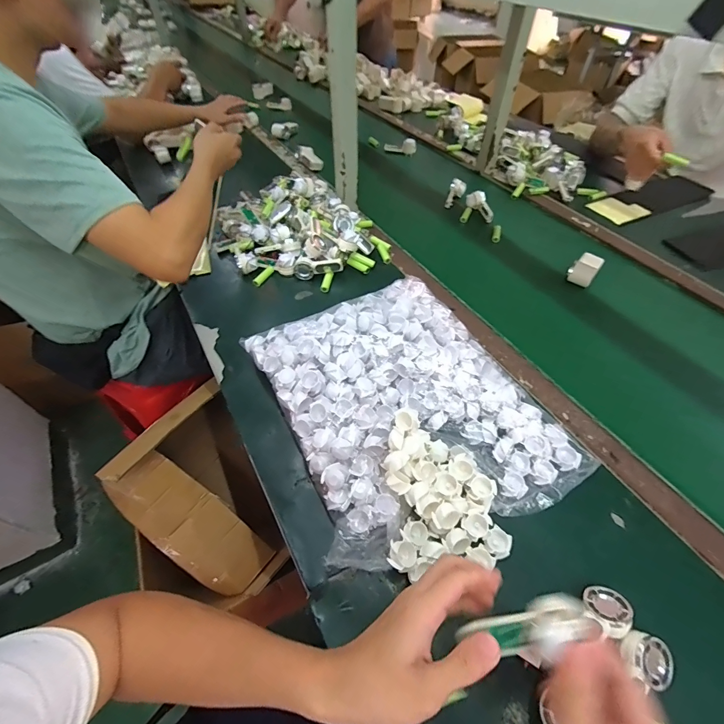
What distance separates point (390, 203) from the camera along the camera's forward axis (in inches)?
35.22

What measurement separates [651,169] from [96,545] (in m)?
1.79

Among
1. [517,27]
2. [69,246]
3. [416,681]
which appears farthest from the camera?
[517,27]

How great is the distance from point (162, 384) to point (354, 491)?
2.169ft

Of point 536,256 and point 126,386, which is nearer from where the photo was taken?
point 536,256

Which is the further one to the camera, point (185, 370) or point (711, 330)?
point (185, 370)

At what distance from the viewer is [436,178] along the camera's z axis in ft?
3.27

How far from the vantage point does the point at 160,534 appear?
0.67 metres

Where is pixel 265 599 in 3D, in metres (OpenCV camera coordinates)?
(-0.190, 0.468, 0.707)

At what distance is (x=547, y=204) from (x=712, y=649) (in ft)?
2.90

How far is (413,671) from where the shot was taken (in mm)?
248

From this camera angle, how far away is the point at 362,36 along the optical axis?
5.512 ft

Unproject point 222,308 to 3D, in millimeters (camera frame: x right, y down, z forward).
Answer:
(-264, -102, 680)

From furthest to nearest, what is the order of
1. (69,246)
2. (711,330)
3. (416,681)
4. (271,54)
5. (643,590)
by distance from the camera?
(271,54) → (711,330) → (69,246) → (643,590) → (416,681)

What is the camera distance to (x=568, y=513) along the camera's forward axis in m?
0.43

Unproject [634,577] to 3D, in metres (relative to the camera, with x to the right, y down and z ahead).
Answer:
(0.310, 0.244, 0.408)

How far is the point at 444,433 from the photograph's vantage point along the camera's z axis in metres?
0.48

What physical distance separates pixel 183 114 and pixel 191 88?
20.33 inches

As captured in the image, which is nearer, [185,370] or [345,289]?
[345,289]

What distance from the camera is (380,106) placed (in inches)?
52.11

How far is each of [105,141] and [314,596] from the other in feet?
4.82

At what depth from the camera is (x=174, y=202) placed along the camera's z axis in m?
0.56

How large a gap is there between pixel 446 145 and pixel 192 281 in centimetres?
88.4
